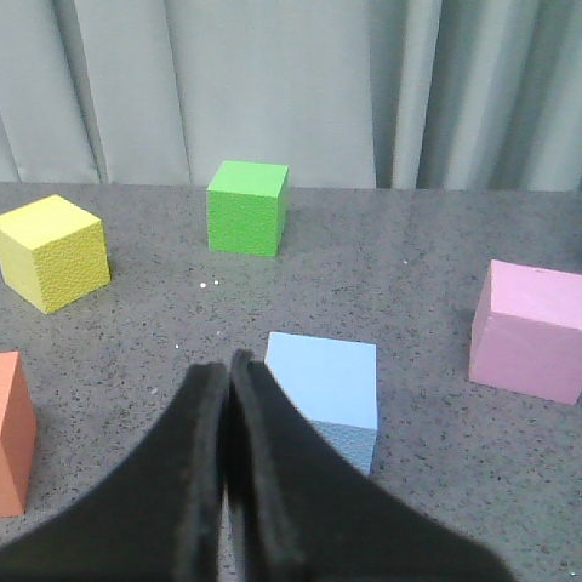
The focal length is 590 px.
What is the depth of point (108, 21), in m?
0.537
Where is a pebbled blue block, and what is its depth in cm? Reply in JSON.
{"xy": [326, 376], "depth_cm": 31.6}
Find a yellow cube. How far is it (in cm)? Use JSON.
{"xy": [49, 241], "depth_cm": 43.1}
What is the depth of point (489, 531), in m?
0.307
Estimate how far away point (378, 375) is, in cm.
40.0
